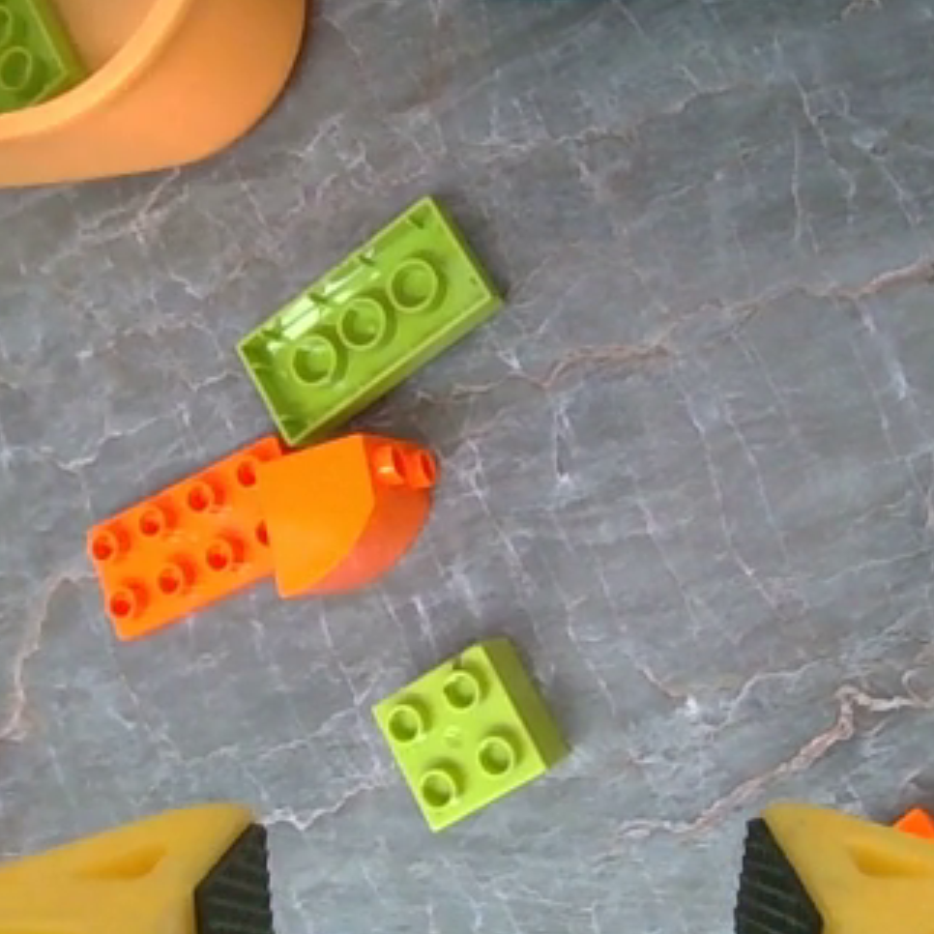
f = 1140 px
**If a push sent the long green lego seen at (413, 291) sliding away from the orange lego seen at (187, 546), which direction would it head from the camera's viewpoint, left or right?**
right

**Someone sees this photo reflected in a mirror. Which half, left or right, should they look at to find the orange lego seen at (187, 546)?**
right

